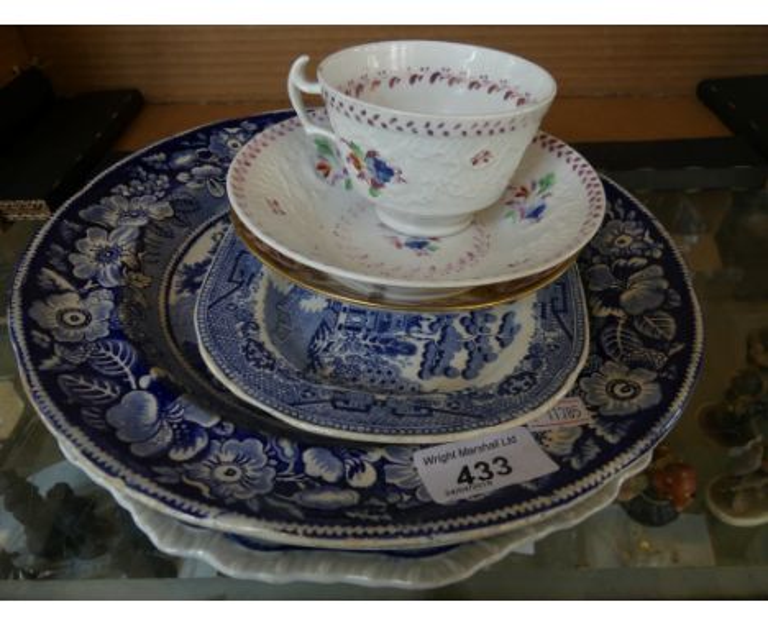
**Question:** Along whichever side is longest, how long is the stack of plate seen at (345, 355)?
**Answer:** It comes to about 25.9 centimeters.

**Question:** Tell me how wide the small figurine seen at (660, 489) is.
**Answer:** It's about 2.9 centimeters across.

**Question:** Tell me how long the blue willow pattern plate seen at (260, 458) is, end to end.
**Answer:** About 24.5 centimeters.

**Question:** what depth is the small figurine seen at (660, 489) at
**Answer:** Roughly 35.6 centimeters.

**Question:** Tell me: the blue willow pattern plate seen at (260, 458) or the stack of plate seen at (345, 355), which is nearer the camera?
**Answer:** The blue willow pattern plate is in front.

